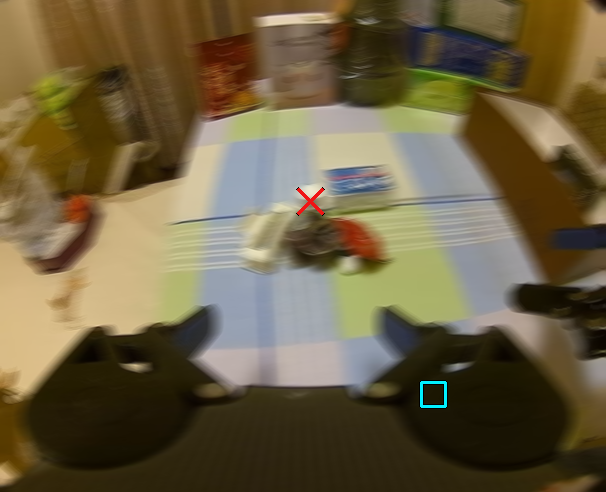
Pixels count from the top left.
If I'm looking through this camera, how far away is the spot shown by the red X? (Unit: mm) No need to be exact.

320

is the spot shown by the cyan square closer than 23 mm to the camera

no

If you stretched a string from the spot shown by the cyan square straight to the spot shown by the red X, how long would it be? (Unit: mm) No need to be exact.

279

